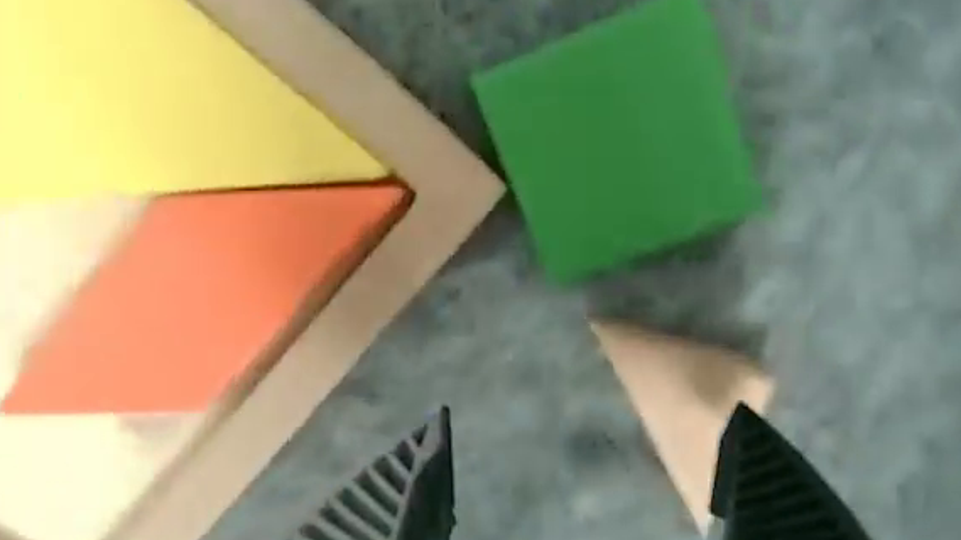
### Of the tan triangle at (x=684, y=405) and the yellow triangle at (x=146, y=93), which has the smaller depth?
the yellow triangle

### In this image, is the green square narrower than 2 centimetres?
no

